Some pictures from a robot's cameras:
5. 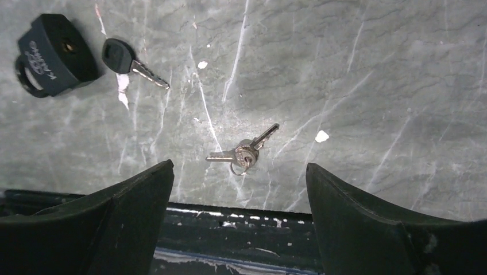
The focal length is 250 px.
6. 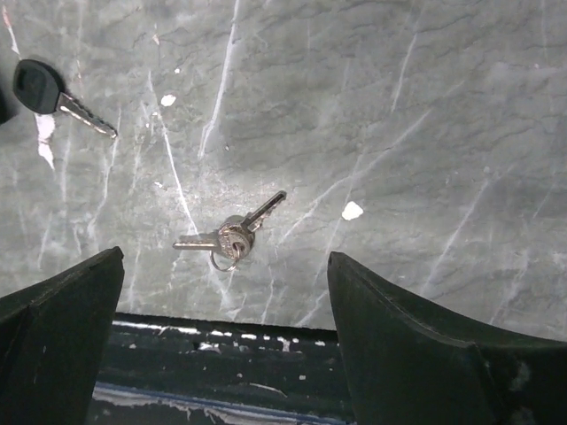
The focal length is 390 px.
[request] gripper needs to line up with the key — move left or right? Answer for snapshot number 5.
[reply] left
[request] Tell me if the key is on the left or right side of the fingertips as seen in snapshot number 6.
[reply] left
